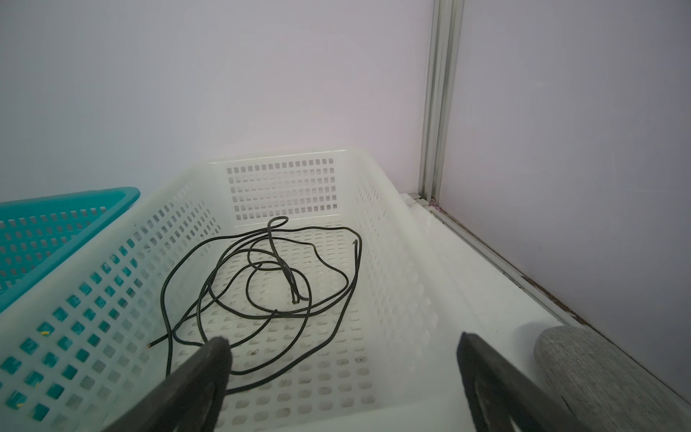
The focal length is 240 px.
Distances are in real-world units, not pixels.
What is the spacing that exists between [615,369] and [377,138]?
14.64 inches

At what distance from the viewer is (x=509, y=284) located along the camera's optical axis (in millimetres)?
273

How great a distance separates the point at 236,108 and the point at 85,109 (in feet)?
0.588

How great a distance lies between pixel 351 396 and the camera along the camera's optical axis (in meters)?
0.185

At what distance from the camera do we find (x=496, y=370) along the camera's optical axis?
73 mm

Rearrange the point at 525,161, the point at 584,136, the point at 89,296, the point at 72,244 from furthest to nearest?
the point at 525,161, the point at 584,136, the point at 72,244, the point at 89,296

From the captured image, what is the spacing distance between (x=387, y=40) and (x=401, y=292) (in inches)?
14.14

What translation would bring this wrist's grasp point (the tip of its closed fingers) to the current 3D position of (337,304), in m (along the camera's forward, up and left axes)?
(0.161, -0.044, 0.003)

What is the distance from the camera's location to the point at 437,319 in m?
0.135

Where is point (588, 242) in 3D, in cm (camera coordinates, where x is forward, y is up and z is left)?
(25.7, -3.3, -26.2)

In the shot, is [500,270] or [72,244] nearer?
[72,244]

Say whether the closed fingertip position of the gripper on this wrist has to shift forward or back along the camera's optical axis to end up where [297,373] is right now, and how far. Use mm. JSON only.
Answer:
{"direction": "forward", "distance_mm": 107}

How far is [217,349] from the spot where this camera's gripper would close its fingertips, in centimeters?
4.4

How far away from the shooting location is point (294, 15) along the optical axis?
0.328 m

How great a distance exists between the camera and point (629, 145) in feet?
0.702

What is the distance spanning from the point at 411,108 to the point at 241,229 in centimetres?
34.8

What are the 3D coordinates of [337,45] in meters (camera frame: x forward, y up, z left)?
(0.358, 0.226, 0.005)

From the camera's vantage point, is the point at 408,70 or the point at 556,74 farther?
the point at 408,70

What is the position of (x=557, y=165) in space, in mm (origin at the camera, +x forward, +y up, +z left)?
(272, 45, -243)

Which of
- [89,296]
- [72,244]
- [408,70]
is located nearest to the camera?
[89,296]

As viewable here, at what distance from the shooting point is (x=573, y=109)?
25.0cm

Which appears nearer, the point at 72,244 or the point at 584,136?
the point at 72,244

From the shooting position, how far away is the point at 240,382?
0.197 metres

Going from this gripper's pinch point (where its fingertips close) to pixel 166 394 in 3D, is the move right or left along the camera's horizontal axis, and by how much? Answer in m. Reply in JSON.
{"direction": "left", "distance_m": 0.047}

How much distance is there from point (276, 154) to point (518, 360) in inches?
14.20

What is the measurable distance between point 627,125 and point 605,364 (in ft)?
0.618

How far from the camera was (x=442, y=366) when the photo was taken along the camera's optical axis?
0.124m
